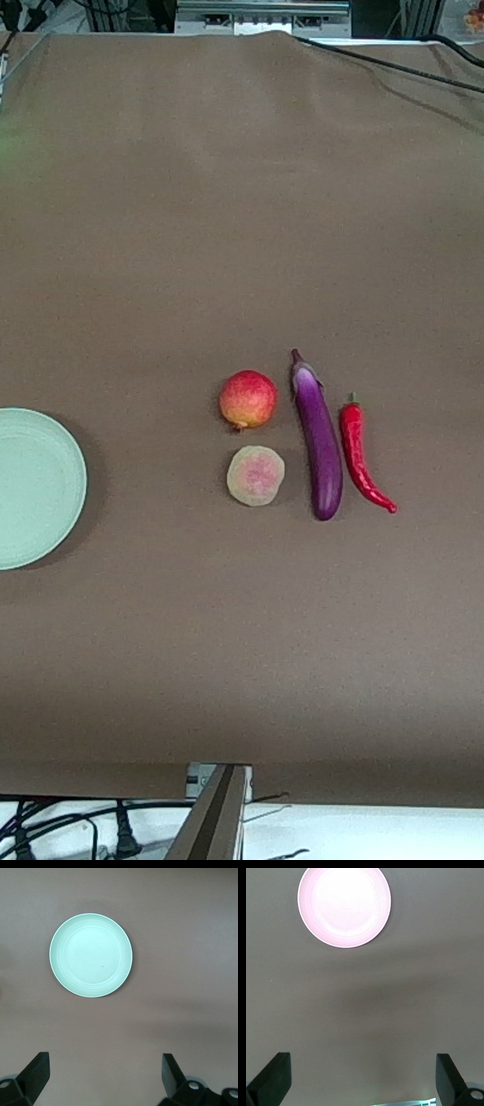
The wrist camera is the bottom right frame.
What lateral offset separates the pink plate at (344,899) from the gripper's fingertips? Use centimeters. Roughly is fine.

7 cm to the left to line up with the pink plate at (344,899).

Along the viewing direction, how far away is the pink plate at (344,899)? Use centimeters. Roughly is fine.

Estimated at 54 cm.

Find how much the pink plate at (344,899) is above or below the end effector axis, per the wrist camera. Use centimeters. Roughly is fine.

Move 17 cm up.

